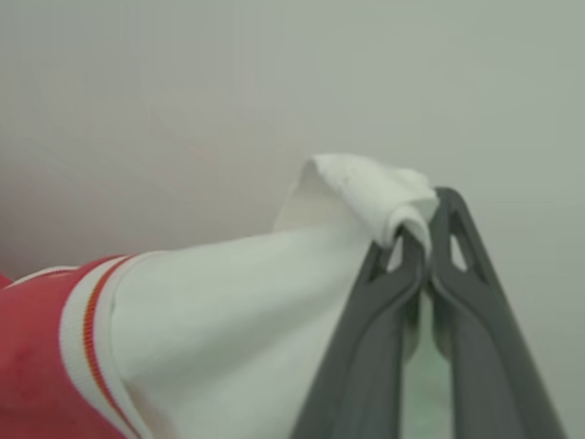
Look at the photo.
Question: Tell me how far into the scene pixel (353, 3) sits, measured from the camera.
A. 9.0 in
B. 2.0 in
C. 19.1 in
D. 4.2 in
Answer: A

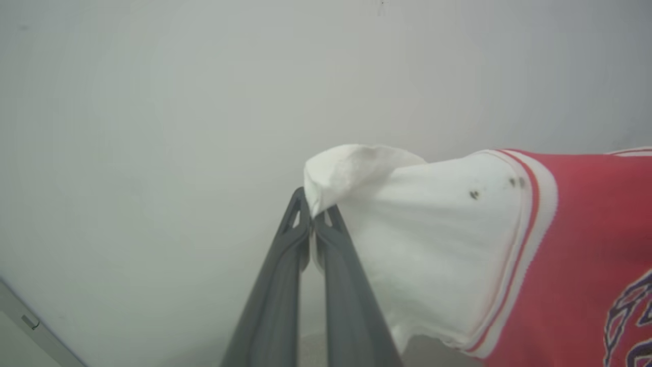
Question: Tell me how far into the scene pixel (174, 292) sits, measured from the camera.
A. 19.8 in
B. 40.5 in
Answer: A

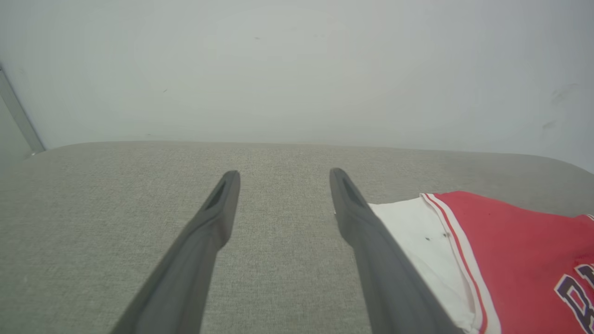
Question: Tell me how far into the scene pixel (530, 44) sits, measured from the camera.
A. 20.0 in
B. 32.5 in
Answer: A

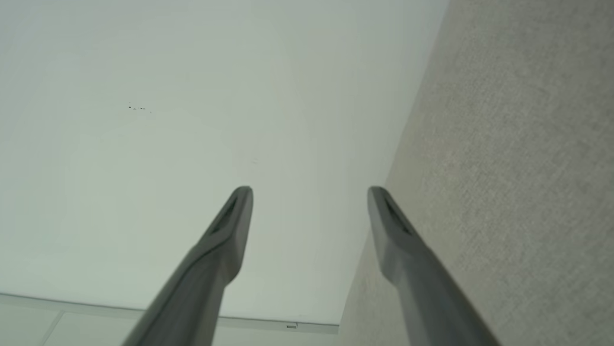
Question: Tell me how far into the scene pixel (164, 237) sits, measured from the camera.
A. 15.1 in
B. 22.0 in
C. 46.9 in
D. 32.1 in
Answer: D

